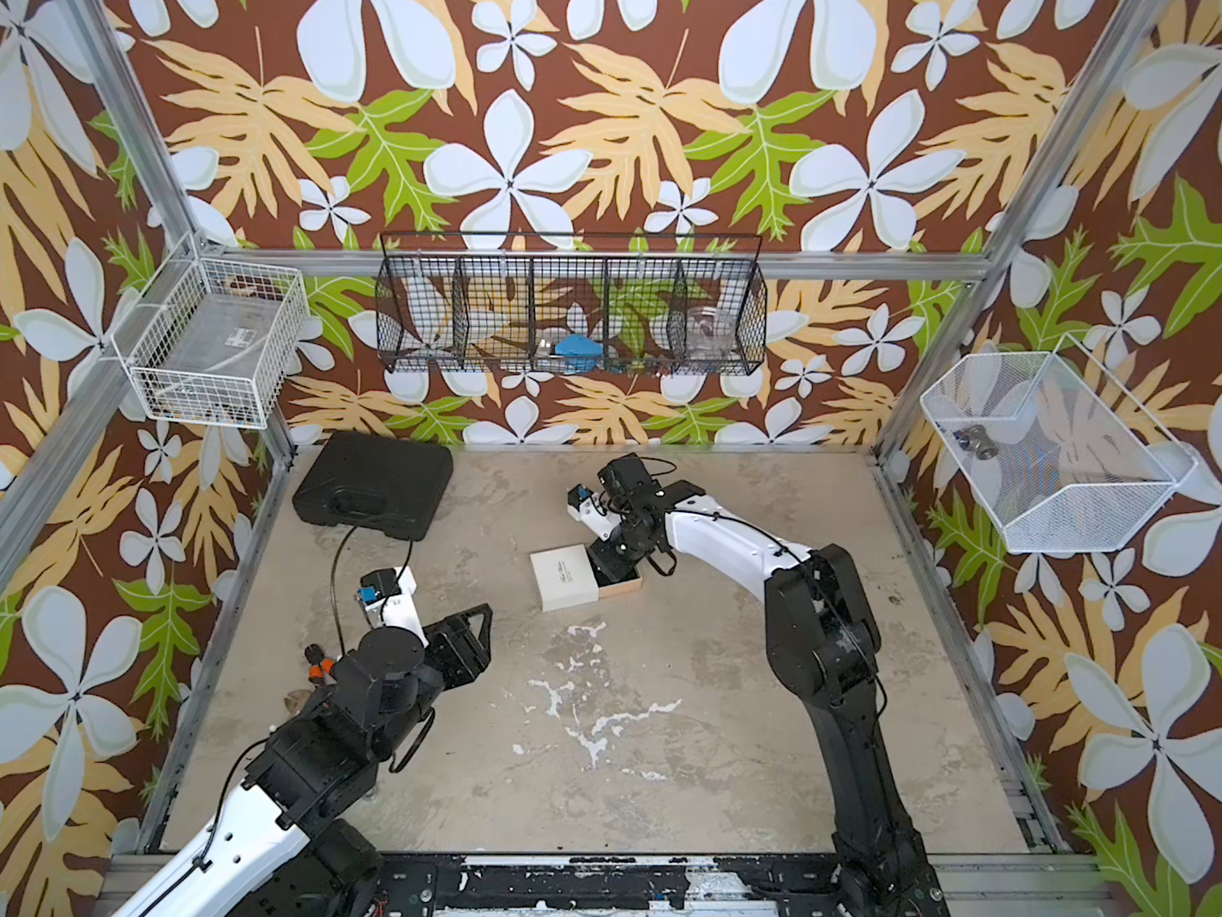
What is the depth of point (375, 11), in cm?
72.2
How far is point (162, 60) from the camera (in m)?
0.764
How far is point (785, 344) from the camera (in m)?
1.087
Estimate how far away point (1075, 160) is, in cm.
81.9
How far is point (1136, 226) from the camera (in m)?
0.726
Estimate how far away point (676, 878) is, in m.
0.774
